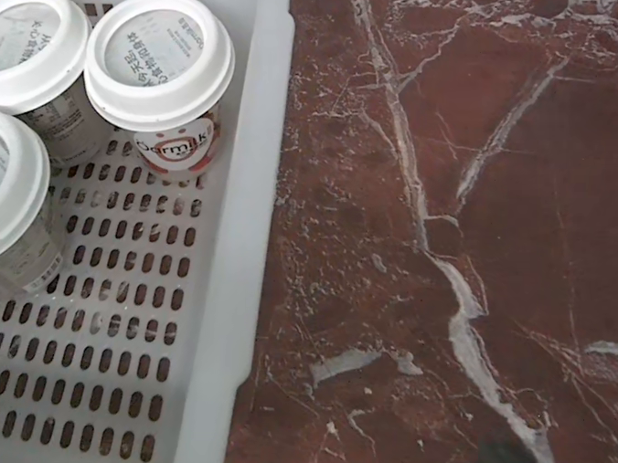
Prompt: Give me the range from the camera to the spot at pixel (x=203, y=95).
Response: ~0.270 m

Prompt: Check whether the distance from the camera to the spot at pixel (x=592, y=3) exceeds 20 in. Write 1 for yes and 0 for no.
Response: 0

